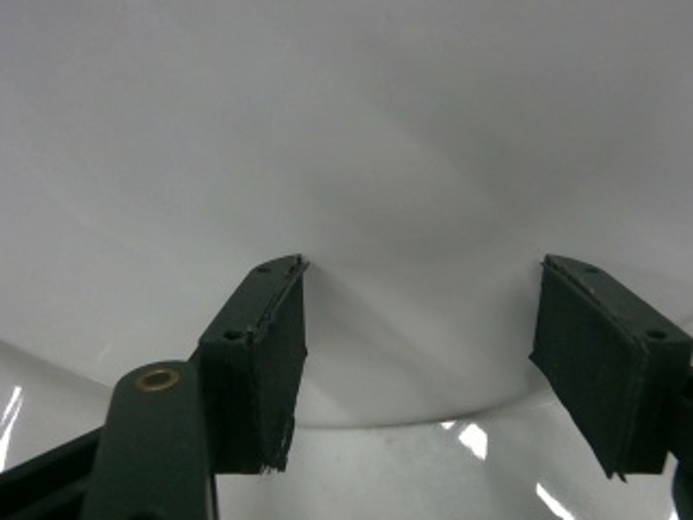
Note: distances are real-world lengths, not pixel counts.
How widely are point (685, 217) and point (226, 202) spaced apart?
11.5 centimetres

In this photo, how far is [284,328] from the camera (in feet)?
0.264

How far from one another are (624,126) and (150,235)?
0.400 ft

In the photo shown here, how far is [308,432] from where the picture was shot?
4.64 inches

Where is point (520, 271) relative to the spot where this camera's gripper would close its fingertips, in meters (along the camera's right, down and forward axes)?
(0.027, -0.003, 0.006)

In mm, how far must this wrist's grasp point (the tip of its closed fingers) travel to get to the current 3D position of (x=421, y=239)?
15

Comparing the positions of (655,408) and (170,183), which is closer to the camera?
(655,408)

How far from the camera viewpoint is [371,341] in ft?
0.334

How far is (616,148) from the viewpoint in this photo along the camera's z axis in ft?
0.368

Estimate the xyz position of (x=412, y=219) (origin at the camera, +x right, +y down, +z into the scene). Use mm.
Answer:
(17, -10, 120)

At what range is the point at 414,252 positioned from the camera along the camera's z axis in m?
0.122

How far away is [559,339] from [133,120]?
108mm

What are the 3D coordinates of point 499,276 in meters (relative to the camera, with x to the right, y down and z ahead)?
(0.039, 0.004, 0.118)

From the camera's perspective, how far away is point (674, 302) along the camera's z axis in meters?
0.111

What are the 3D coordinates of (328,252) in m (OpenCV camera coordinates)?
(-0.004, -0.002, 0.108)

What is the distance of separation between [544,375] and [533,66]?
0.072 m

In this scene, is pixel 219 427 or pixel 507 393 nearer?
pixel 219 427

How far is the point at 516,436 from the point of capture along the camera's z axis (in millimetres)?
103

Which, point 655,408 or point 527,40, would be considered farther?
point 527,40

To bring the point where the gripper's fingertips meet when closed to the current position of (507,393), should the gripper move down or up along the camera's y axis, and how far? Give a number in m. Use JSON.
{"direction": "down", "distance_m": 0.023}

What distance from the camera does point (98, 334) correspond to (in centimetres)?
12.3

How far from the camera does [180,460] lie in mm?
50

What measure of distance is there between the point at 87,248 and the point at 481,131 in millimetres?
103

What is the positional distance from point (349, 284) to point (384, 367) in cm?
1.9

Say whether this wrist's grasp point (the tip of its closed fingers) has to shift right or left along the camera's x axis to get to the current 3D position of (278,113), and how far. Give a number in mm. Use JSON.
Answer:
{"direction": "left", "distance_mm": 33}
